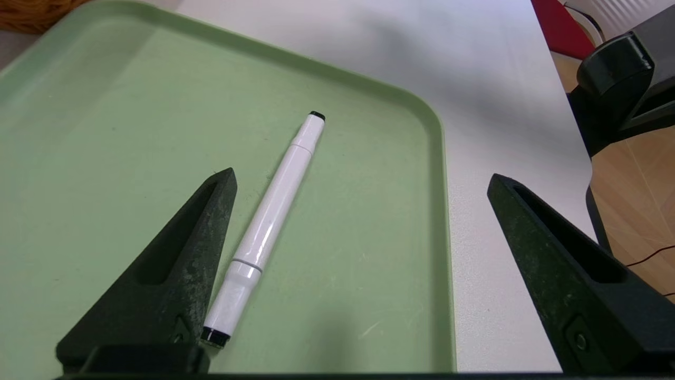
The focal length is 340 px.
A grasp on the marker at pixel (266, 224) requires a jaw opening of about 0.6in.
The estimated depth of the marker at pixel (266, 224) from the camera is 6.9in.
